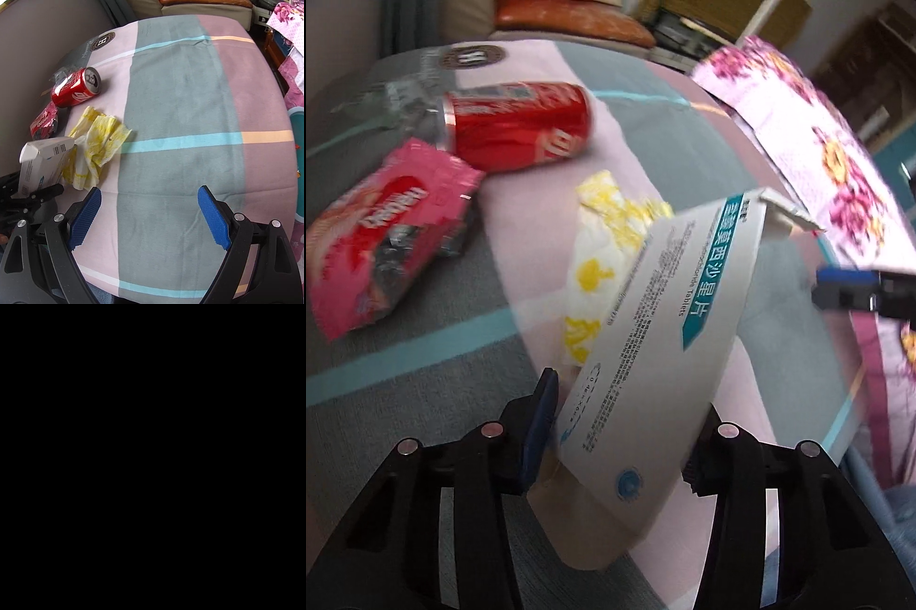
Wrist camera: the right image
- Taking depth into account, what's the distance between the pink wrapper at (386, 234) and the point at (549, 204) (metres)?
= 0.102
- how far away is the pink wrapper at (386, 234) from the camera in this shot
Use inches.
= 3.6
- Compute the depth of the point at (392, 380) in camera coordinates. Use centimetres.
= 10.5
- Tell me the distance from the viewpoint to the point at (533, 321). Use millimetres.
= 142
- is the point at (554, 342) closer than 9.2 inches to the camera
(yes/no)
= Yes.
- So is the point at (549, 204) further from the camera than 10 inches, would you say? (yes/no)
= No.
